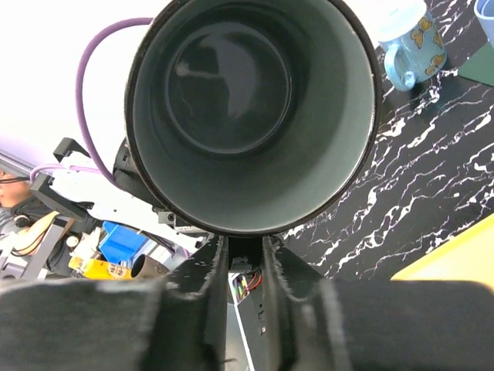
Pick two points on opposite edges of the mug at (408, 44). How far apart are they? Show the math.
Actual size ≈ 9.5 cm
Edge pixels: (385, 54), (437, 32)
Apparent size = √((437 - 385)² + (54 - 32)²) = 56 px
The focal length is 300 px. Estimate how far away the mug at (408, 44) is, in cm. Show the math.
Depth = focal length × actual size / apparent size = 300 × 9.5 / 56 = 50.9 cm
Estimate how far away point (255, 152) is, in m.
0.17
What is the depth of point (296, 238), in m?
0.57
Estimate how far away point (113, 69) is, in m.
0.62
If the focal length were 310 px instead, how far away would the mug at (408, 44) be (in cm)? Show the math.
Depth = focal length × actual size / apparent size = 310 × 9.5 / 56 = 52.6 cm
